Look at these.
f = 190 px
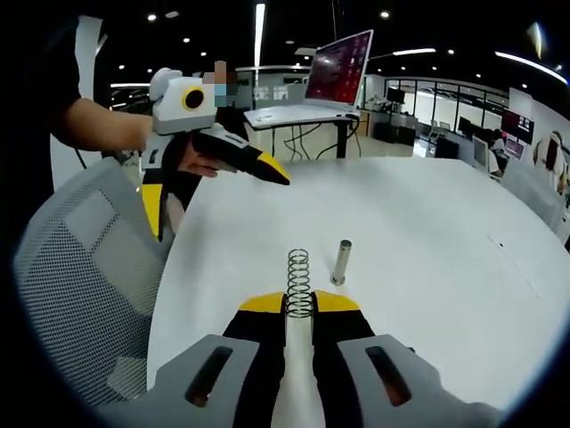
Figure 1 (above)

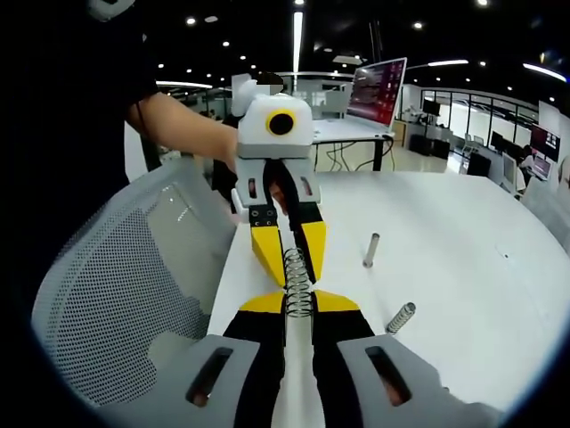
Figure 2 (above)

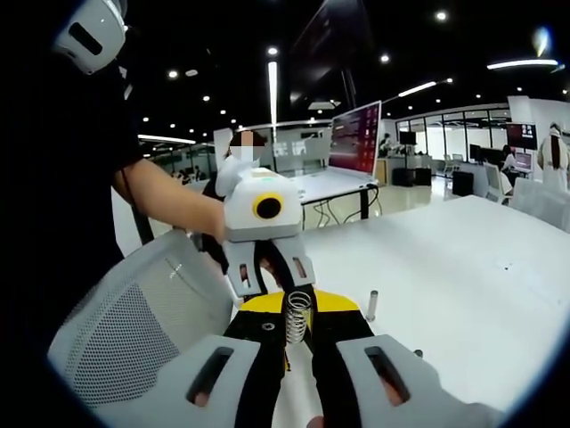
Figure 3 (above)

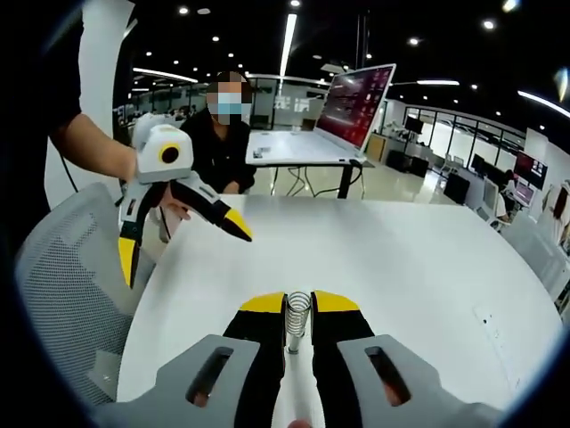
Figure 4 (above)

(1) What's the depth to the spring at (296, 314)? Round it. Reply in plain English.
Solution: Its depth is about 0.11 m.
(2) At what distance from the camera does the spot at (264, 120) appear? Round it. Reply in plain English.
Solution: Around 5.29 m.
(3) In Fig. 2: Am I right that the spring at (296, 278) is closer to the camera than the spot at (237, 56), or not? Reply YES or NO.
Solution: YES
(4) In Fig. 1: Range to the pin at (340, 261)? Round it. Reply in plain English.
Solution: Estimated at 0.18 m.
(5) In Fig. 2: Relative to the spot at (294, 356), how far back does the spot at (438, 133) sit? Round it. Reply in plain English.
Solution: Looks like 3.63 m.
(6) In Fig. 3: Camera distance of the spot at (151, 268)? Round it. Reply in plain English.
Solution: I'd say 0.21 m.
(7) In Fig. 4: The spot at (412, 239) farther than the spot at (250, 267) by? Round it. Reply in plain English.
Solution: It's 0.11 m deeper.
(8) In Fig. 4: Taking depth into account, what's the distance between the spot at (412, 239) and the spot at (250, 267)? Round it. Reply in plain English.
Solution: It's about 0.38 m.
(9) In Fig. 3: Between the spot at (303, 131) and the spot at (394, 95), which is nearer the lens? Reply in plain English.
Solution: It looks like the spot at (394, 95) is nearer.
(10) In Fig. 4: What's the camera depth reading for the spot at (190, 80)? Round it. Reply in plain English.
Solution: It's 4.14 m away.
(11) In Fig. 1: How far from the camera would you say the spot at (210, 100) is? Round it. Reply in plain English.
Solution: The depth is 0.18 m.
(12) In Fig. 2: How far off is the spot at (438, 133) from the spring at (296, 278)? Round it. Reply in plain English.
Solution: Approximately 5.89 m.
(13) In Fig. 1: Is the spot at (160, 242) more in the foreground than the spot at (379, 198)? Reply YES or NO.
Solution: YES
